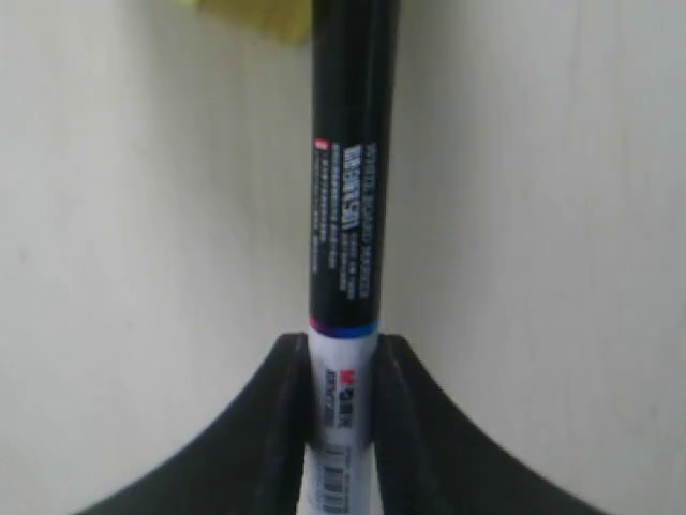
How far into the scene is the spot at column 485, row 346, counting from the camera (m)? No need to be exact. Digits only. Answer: 0.14
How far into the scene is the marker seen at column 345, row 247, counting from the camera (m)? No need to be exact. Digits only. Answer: 0.09
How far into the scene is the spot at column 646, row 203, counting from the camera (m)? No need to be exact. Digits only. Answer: 0.13
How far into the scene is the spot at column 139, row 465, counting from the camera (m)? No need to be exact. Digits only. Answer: 0.17
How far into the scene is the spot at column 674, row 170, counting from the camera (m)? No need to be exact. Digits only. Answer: 0.12
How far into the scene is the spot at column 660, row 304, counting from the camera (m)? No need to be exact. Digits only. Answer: 0.13
